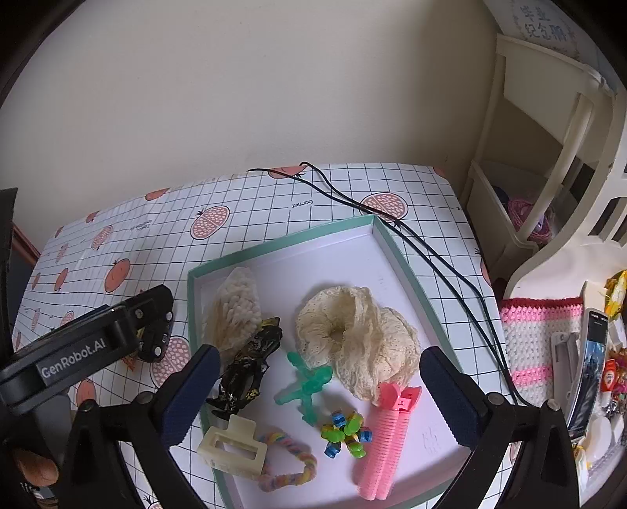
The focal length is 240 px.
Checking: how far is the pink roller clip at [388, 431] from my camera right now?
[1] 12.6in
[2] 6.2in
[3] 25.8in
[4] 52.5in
2
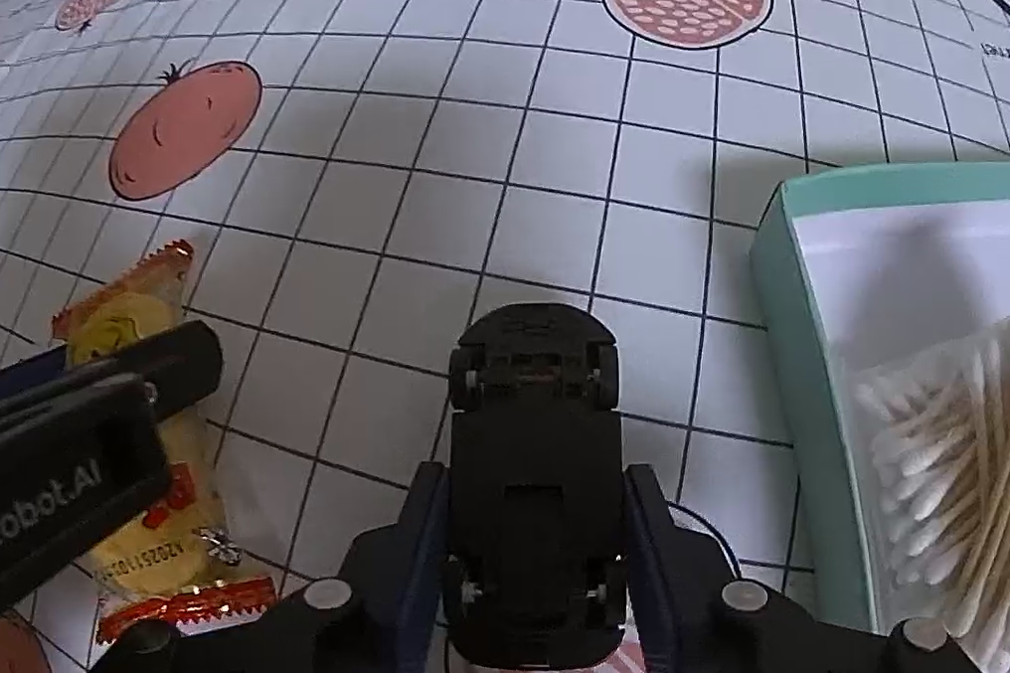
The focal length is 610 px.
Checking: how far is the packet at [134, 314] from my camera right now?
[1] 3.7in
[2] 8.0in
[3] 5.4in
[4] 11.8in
3
